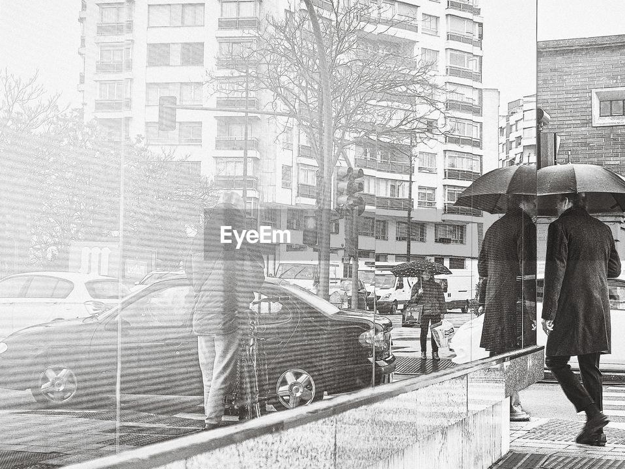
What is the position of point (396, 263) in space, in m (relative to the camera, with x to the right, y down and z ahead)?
(0.31, 0.11, 3.08)

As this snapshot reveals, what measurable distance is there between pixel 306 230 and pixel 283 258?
194mm

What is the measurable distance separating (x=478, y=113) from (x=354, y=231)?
2049 millimetres

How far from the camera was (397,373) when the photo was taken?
3.32m

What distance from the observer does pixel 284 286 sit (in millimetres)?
2160

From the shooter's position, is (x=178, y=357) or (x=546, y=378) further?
(x=546, y=378)

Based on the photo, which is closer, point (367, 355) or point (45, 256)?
point (45, 256)

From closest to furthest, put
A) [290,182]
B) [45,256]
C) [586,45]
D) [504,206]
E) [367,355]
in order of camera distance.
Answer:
[45,256] → [290,182] → [367,355] → [504,206] → [586,45]

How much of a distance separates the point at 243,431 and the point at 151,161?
0.90 metres

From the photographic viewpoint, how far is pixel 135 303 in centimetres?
159

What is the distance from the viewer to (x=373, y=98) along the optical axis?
296 centimetres

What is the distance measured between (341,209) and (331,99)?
1.16 ft

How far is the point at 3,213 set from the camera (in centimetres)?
125

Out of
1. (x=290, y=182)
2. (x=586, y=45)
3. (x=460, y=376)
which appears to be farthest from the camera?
(x=586, y=45)

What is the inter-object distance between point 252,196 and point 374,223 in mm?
972

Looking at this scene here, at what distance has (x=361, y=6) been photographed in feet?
9.76

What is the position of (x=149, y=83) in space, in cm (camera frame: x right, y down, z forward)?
(-33, -31, 169)

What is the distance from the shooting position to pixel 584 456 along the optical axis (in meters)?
5.67

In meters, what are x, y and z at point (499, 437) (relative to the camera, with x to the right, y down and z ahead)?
(1.26, 1.36, 5.52)

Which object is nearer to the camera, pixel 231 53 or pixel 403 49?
pixel 231 53

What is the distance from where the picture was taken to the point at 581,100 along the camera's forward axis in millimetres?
23617

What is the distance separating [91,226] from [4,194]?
22cm

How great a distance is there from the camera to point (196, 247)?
1794 mm
